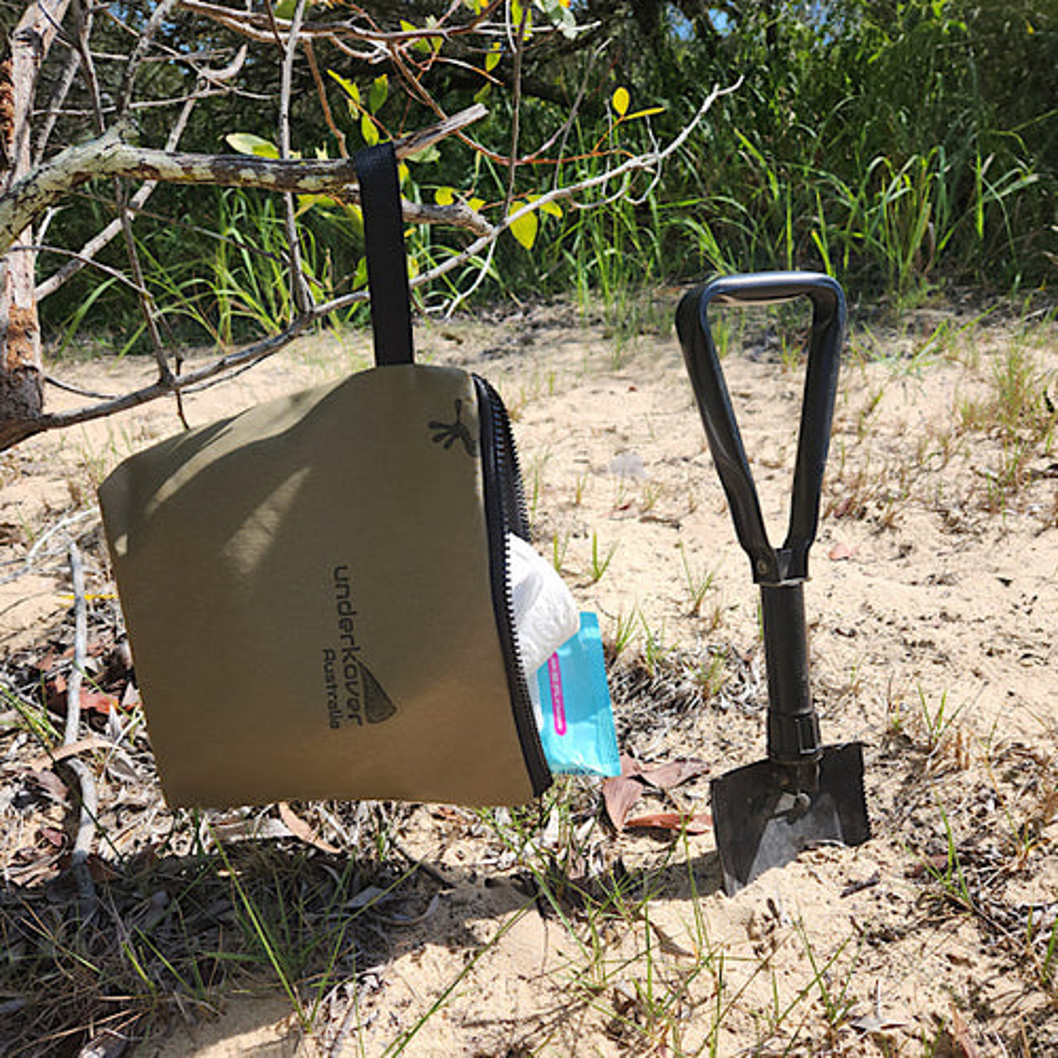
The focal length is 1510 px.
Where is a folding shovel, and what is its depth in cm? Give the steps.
Location: (796, 748)
Edges: (762, 274), (788, 862)
Size in the image = √((788 - 762)² + (862 - 274)²) = 589 px
Real size ≈ 41.2 cm
Distance from the camera = focal length · real size / size in the image = 1510 · 41.2 / 589 = 105.6 cm
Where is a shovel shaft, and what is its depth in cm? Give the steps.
Location: (788, 676)
Edges: (781, 585), (796, 762)
Size in the image = √((796 - 781)² + (762 - 585)²) = 178 px
Real size ≈ 12.4 cm
Distance from the camera = focal length · real size / size in the image = 1510 · 12.4 / 178 = 105.2 cm
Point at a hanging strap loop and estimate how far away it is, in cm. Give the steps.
Location: (386, 254)
Edges: (375, 147), (396, 362)
Size in the image = √((396 - 375)² + (362 - 147)²) = 216 px
Real size ≈ 13.6 cm
Distance from the camera = focal length · real size / size in the image = 1510 · 13.6 / 216 = 95.1 cm
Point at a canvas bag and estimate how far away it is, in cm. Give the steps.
Location: (335, 582)
Edges: (309, 798), (386, 144)
Size in the image = √((386 - 309)² + (798 - 144)²) = 659 px
Real size ≈ 41.5 cm
Distance from the camera = focal length · real size / size in the image = 1510 · 41.5 / 659 = 95.1 cm
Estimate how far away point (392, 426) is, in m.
0.956
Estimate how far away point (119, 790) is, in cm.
116.8
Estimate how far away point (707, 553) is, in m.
1.458
